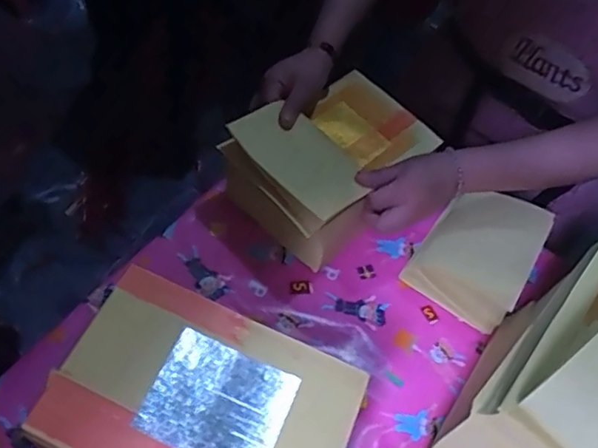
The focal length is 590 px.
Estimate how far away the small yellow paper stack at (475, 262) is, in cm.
69.6
